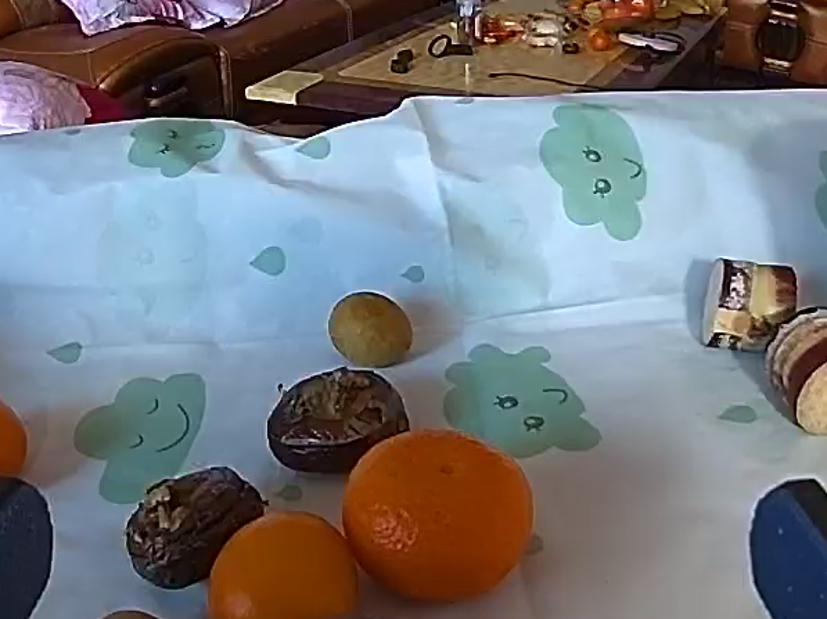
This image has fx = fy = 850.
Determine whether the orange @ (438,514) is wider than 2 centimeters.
Yes
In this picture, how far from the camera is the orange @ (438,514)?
Estimated at 196 millimeters.
